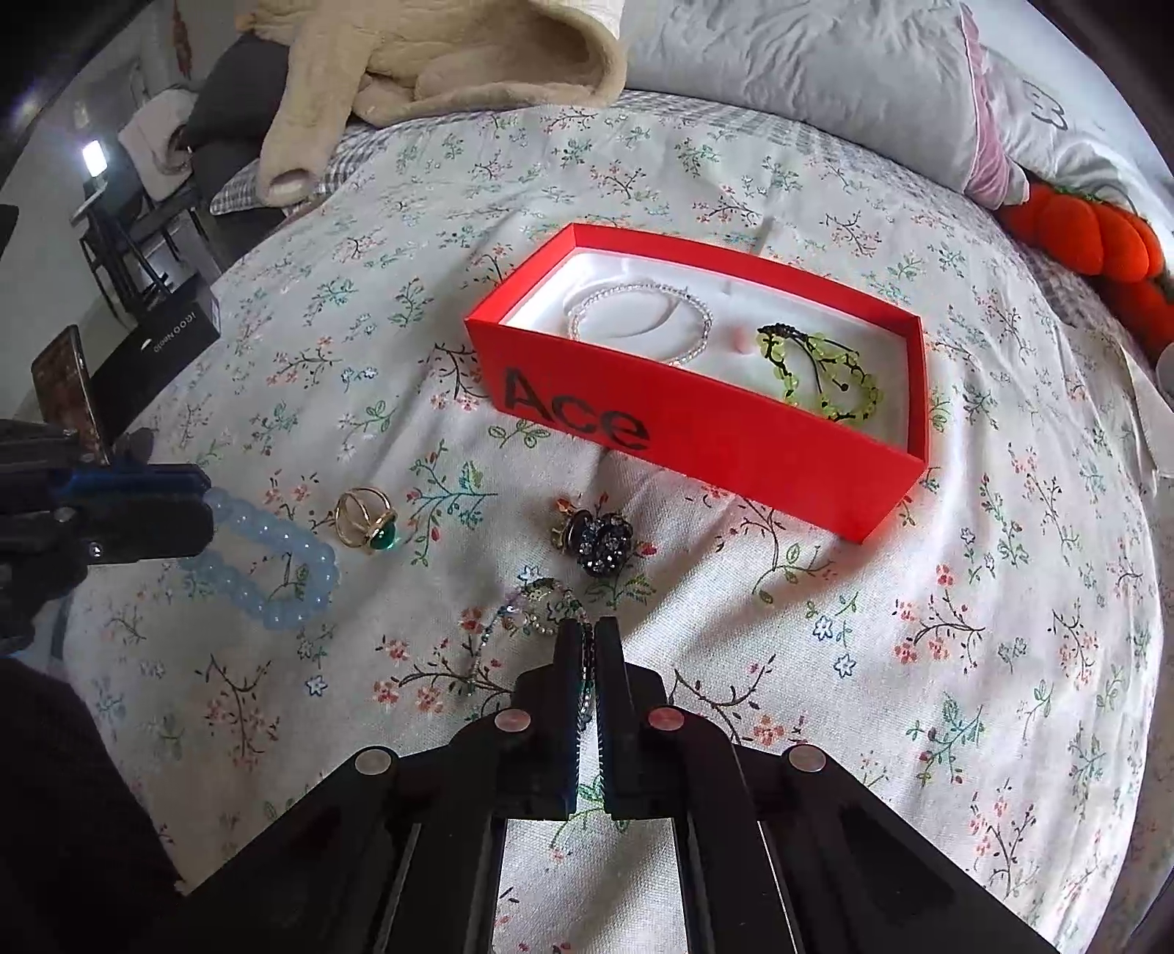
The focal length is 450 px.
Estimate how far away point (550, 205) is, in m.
0.32
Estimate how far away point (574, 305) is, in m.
0.20
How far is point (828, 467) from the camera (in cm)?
13.8
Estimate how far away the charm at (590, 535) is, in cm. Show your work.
Real size ≈ 2.0 cm
Edge pixels: (582, 568), (596, 516)
Apparent size = √((596 - 582)² + (568 - 516)²) = 54 px
Distance = focal length × real size / apparent size = 450 × 2.0 / 54 = 16.7 cm
